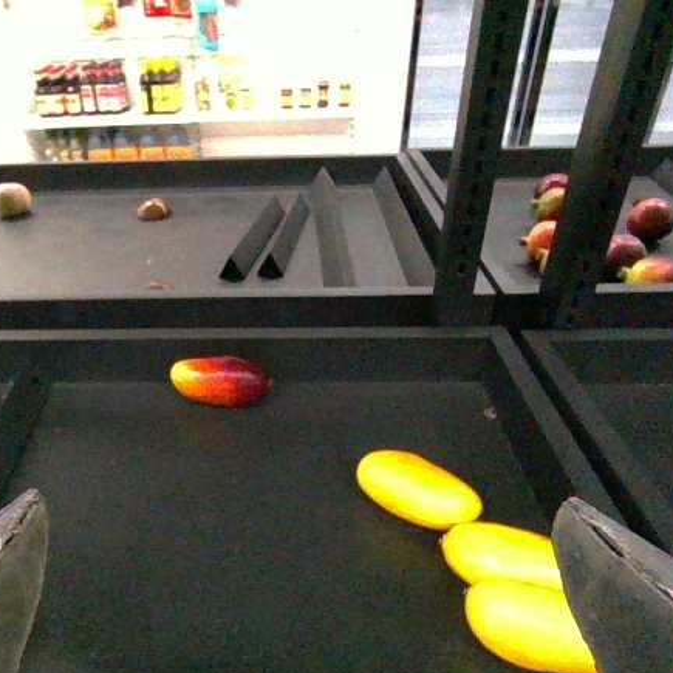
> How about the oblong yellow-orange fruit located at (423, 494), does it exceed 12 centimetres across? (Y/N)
N
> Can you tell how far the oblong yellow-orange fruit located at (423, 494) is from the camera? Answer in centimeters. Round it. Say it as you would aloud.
sixty centimetres
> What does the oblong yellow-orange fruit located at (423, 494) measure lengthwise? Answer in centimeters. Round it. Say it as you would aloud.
twelve centimetres
